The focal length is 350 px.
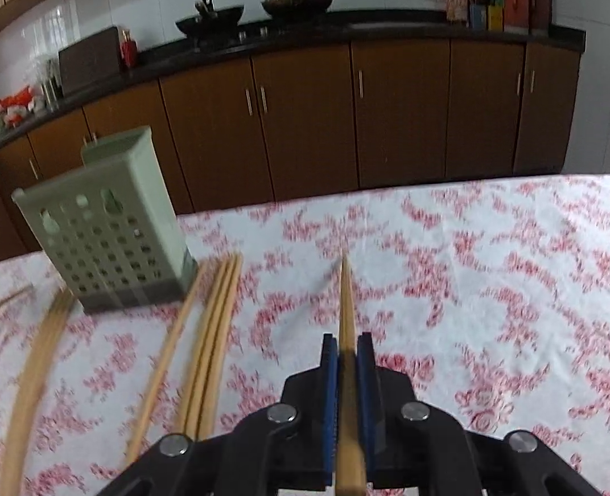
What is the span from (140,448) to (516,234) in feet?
1.248

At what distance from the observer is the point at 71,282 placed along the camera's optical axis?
0.911 feet

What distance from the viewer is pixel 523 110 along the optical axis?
1.290 m

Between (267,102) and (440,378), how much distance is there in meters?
1.268

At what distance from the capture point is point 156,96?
3.944ft

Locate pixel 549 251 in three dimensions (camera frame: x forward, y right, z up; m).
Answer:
(0.280, 0.236, -0.002)

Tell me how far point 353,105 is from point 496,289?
120.0cm

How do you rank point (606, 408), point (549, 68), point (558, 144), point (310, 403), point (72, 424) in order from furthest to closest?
point (558, 144)
point (549, 68)
point (72, 424)
point (606, 408)
point (310, 403)

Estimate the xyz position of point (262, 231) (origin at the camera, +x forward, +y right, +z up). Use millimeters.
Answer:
(368, -45, 17)

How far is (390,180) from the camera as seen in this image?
1516 millimetres

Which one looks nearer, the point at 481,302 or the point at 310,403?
the point at 310,403

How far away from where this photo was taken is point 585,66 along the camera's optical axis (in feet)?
3.589

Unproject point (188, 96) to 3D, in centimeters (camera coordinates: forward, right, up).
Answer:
(122.2, -46.5, 58.5)

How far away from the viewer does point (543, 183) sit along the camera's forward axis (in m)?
0.386

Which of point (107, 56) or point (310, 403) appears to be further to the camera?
point (107, 56)

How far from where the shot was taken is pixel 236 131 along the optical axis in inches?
52.33

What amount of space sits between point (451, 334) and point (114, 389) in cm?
26.0

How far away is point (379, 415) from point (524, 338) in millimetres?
204

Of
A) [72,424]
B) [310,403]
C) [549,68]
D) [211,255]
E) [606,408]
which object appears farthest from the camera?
[549,68]

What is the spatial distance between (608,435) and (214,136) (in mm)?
1440

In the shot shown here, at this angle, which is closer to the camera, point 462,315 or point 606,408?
point 606,408

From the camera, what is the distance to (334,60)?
1184mm

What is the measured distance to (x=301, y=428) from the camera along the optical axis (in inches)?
2.76
